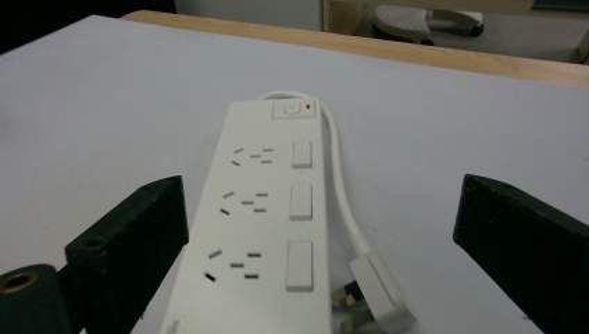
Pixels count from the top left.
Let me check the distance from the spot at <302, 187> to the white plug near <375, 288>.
About 0.083 meters apart.

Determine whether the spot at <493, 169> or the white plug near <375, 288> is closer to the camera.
The white plug near <375, 288> is closer to the camera.

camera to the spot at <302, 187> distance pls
I'd estimate 0.206 meters.

